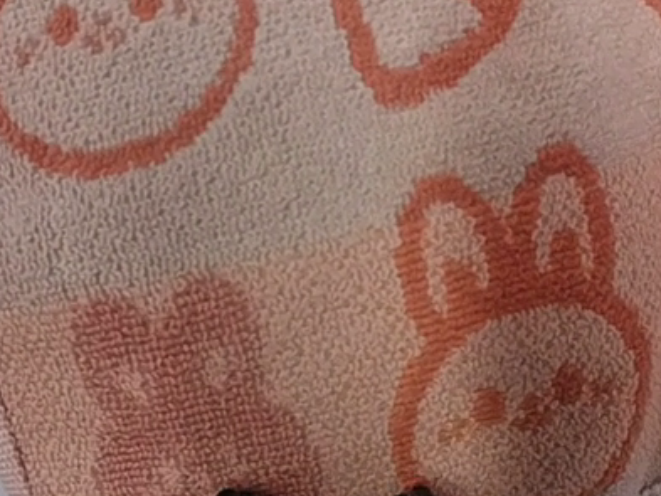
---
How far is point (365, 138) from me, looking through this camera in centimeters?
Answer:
About 8.8cm.
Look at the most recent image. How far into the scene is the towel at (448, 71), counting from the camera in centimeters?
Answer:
About 8.8cm.
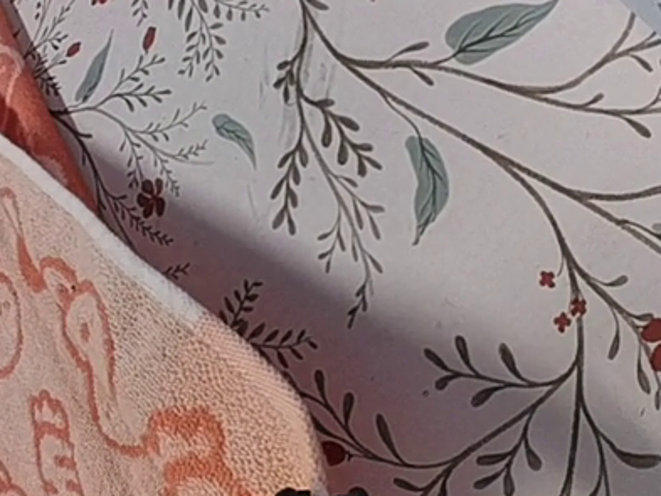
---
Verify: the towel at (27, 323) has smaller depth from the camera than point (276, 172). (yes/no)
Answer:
No.
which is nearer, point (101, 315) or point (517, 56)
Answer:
Point (517, 56).
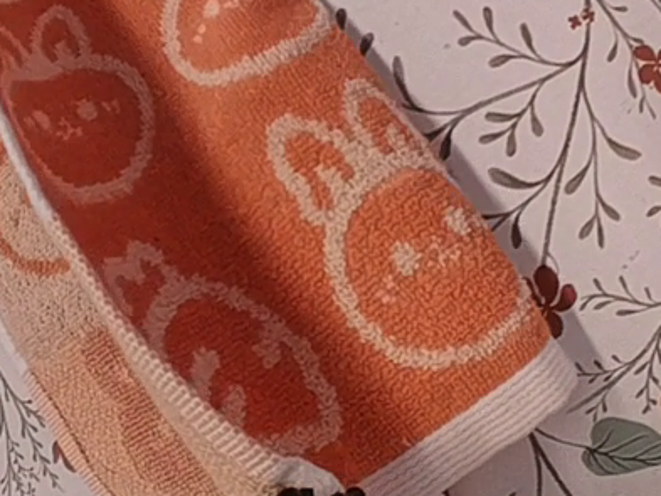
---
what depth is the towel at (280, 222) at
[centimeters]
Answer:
About 13.4cm.
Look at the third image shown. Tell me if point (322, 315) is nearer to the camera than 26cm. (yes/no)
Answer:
Yes.
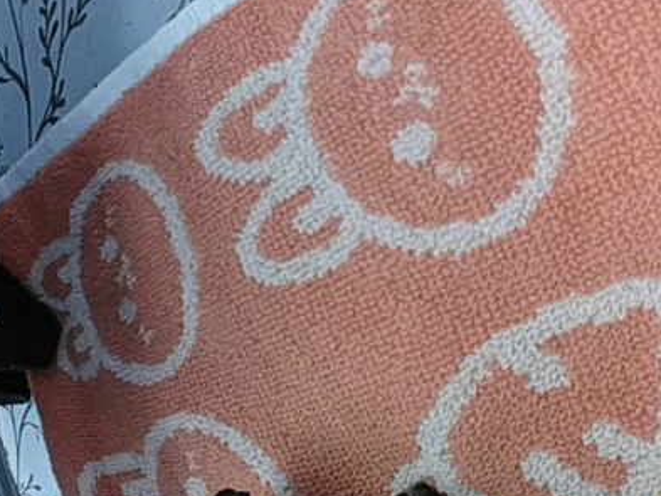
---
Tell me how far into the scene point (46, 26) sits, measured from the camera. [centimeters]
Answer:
About 15.7cm.
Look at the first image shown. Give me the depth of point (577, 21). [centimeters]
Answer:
About 8.8cm.
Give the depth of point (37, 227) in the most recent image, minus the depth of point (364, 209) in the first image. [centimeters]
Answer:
6.0cm.
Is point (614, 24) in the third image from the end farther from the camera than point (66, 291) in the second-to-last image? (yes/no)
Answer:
No.
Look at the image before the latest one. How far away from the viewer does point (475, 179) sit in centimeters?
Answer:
About 14.5cm.
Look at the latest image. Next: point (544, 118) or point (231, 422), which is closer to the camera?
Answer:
Point (544, 118).
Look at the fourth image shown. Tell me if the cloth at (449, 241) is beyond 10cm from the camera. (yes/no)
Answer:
No.
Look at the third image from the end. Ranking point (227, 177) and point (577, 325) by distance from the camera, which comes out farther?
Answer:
Point (227, 177).
